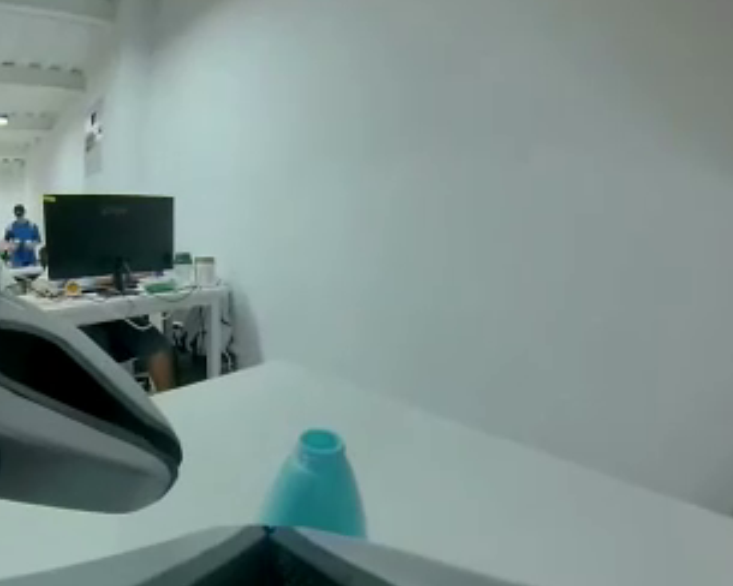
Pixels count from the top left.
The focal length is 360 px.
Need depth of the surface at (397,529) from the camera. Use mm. 294 millimeters.
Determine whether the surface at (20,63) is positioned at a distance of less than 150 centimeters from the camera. No.
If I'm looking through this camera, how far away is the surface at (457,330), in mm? 1209 millimeters.
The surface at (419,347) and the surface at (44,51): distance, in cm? 408 centimeters.
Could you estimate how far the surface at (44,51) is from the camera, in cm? 226 centimeters.
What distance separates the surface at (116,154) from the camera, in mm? 2045 millimeters.
